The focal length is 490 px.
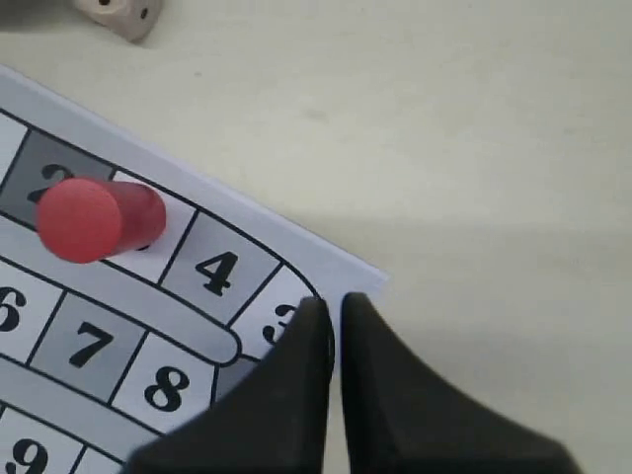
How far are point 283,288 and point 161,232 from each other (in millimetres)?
67

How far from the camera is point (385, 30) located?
239 millimetres

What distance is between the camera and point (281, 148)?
0.243 metres

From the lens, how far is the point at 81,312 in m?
0.248

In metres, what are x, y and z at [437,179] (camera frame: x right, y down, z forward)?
(0.061, -0.019, 0.243)

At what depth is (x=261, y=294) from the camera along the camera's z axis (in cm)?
24.6

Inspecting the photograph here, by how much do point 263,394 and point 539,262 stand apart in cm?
20.9

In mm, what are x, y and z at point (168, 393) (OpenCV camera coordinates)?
(-75, 90, 250)

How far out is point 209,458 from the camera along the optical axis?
0.054 meters

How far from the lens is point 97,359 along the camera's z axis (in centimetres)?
24.9

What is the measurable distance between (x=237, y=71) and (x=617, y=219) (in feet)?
0.662

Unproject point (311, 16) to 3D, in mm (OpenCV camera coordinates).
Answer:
(-2, -98, 239)

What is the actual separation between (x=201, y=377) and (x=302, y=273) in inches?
2.92

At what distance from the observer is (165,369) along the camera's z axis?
9.81 inches

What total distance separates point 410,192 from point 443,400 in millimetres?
180

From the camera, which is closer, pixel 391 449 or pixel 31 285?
pixel 391 449

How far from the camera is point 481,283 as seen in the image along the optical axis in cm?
24.5

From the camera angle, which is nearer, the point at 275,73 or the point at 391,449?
the point at 391,449

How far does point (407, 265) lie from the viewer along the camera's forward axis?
0.803 ft

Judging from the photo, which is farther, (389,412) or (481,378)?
(481,378)

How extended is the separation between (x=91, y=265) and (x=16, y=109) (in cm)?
8.5
